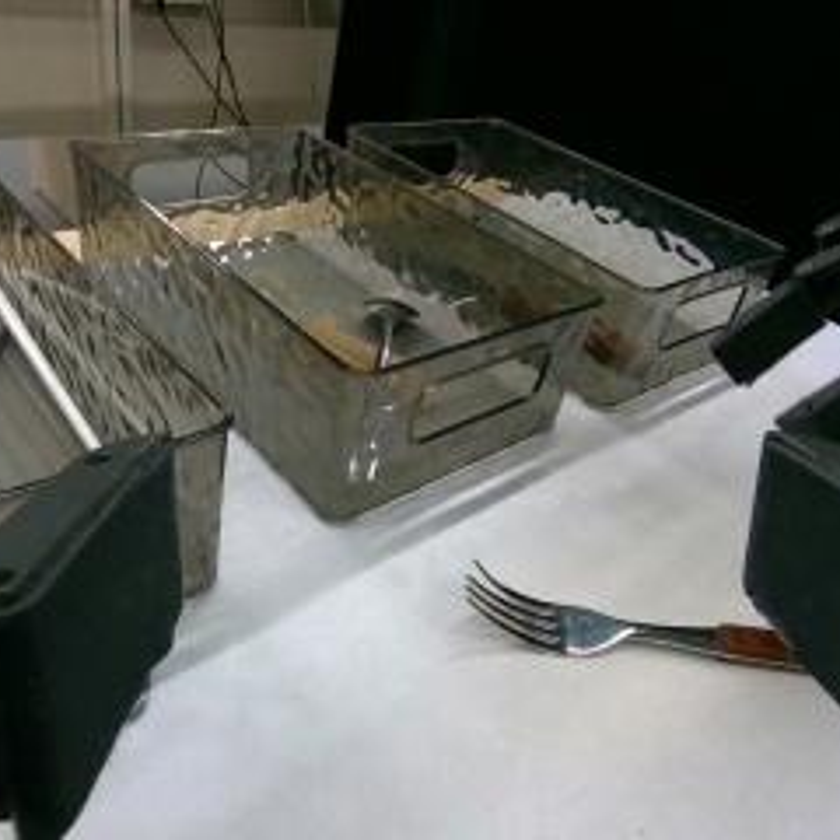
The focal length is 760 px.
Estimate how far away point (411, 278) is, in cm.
45.8
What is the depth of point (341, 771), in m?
0.231
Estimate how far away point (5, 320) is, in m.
0.372
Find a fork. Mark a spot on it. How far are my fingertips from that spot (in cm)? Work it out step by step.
Where the fingertips would meet: pixel (470, 471), depth ≈ 11.4 cm
Fork: pixel (593, 628), depth ≈ 29.0 cm
Forward = object depth − fingertip depth = 29.0 − 11.4 = 17.6 cm
Right of the fingertips ≈ 6.2 cm
Down from the fingertips ≈ 7.2 cm
Total distance = √(forward² + right² + down²) = √(17.6² + 6.2² + 7.2²) = 20.0 cm
